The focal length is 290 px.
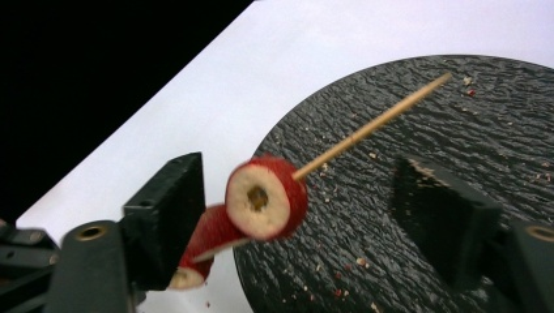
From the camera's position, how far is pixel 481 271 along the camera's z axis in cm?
7.0

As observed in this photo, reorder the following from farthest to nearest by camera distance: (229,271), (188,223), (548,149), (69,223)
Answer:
(69,223) > (229,271) > (548,149) > (188,223)

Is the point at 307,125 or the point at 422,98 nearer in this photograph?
the point at 422,98

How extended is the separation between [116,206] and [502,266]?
333mm

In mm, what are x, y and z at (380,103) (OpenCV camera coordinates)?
(76, -38, 207)

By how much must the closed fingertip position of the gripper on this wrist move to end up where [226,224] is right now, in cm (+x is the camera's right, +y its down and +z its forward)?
(-3.0, 2.2, 0.6)

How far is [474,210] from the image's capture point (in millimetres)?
66

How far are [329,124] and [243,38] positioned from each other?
11.36 inches

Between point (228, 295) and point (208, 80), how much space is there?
0.983ft

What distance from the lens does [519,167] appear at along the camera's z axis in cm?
14.1

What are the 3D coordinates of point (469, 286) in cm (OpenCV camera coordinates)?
(4.9, 3.3, 7.2)

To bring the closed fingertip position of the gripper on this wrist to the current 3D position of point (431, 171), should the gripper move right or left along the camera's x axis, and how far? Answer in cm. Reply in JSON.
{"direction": "right", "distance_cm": 3.7}

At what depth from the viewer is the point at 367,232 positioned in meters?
0.16

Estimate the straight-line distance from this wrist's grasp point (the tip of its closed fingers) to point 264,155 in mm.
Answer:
108

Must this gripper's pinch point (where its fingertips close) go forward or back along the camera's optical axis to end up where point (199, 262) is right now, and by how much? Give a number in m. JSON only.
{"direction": "forward", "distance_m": 0.019}

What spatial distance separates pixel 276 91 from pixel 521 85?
0.670 ft

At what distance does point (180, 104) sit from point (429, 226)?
0.37 m

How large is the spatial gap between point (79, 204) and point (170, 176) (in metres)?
0.34

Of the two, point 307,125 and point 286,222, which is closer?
point 286,222

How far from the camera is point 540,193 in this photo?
130 mm

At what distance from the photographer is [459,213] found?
0.07 meters

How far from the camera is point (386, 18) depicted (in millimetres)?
297

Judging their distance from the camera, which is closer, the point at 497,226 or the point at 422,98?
the point at 497,226

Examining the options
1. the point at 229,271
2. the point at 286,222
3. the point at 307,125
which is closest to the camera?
the point at 286,222

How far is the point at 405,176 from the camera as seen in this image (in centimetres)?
9.3

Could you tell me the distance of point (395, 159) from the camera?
17.9cm

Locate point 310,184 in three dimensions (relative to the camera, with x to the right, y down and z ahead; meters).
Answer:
(0.023, 0.020, 0.196)
